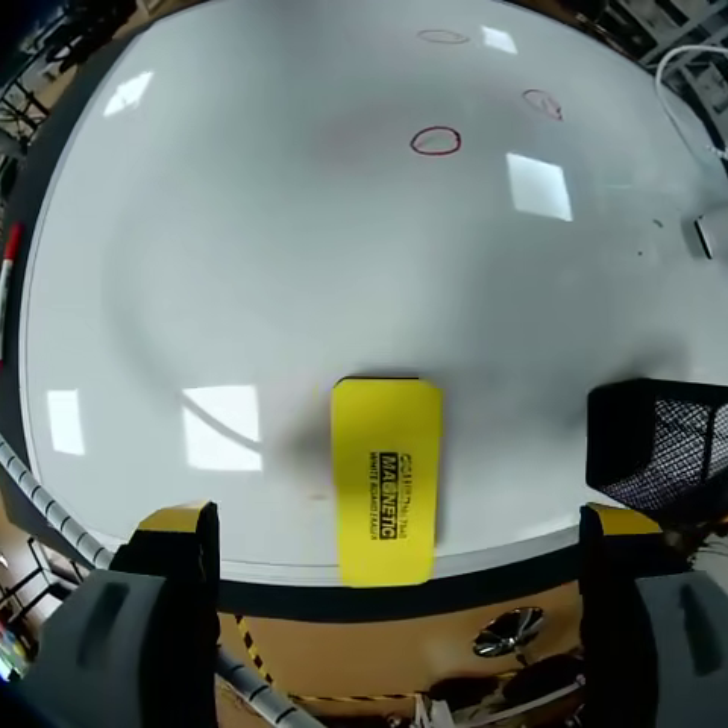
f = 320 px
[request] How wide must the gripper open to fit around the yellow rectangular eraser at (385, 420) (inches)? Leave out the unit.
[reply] 1.9
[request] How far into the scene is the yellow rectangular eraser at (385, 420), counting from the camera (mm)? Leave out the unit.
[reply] 140
